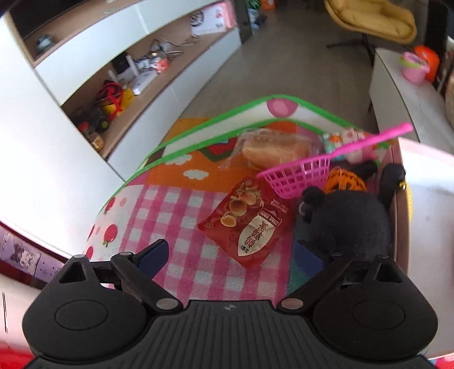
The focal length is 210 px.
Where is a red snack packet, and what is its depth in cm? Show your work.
Location: (251, 218)
Opposite edges: (223, 250), (275, 194)
Apparent span = sqrt((275 - 223)^2 + (250 - 194)^2) = 76 px
Real span: about 7.5 cm
Distance = focal length * real span / apparent span = 210 * 7.5 / 76 = 20.7 cm
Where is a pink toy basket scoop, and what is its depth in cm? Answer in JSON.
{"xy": [290, 178], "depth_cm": 18.9}
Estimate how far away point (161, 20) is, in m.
0.814
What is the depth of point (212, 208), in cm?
23.0
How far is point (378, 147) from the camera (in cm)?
21.5
